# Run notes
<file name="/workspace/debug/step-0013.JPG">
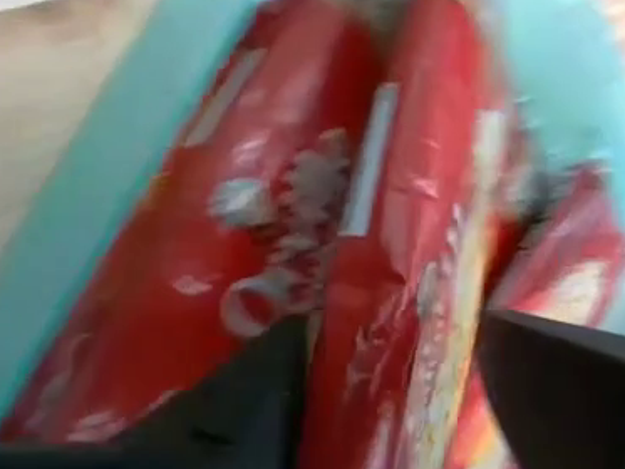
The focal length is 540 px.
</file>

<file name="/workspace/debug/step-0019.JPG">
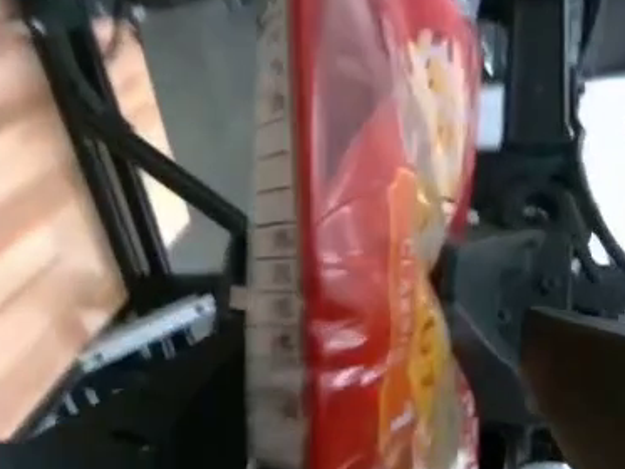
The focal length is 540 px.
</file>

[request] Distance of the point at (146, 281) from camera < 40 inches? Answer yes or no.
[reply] yes
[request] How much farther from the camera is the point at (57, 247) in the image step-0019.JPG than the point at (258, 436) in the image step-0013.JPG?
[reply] 19.6 inches
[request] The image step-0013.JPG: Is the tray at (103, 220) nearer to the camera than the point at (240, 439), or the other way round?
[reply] the point at (240, 439)
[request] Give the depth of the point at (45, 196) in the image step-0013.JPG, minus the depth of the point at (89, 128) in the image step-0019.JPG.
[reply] -18.1 inches
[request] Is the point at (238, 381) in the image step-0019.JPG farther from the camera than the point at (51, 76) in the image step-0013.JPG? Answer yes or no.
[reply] no
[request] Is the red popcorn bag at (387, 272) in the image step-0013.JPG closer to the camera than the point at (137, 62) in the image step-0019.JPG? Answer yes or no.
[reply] yes
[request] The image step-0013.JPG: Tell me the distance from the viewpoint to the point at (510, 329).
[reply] 3.4 inches
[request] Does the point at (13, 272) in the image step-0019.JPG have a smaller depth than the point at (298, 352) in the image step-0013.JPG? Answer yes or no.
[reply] no
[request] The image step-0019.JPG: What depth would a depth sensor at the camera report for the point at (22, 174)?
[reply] 20.6 inches
